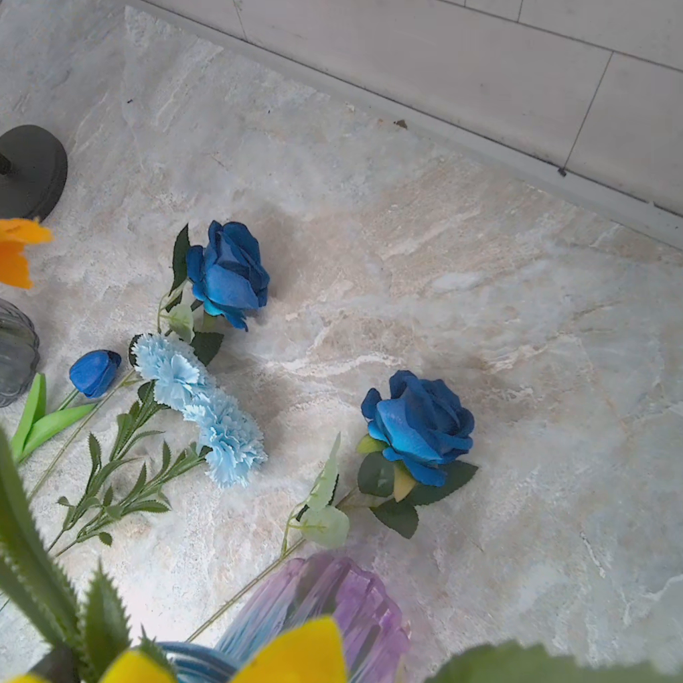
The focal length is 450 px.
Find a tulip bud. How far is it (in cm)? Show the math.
Pixel: (95, 373)
Edge pixels: (79, 392), (110, 350)
Size in pixels = √((110 − 79)² + (392 − 350)²) = 52 px
Physical size ≈ 4.5 cm
Depth = focal length × physical size ÷ size in pixels = 450 × 4.5 ÷ 52 = 38.9 cm
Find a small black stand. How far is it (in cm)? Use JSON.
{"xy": [27, 170], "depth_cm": 48.9}
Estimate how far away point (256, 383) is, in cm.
37.9
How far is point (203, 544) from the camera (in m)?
0.364
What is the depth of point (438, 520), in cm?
31.7
